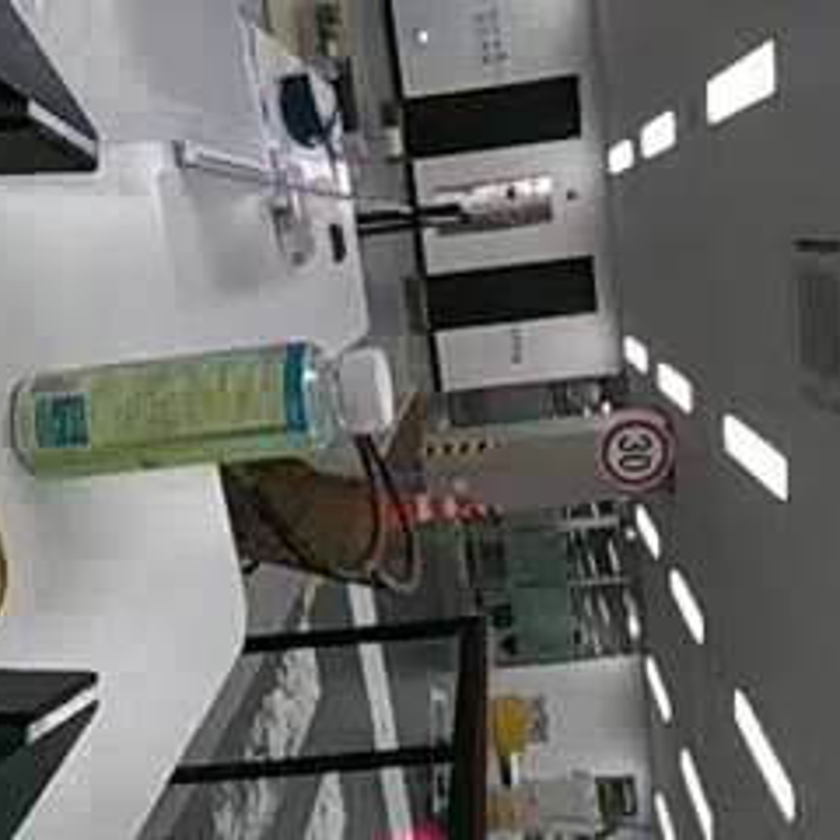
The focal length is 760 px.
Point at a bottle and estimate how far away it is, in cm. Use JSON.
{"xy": [257, 404], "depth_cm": 36.6}
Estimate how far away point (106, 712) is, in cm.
43.2
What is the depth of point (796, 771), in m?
5.16
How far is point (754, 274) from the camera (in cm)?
493.0
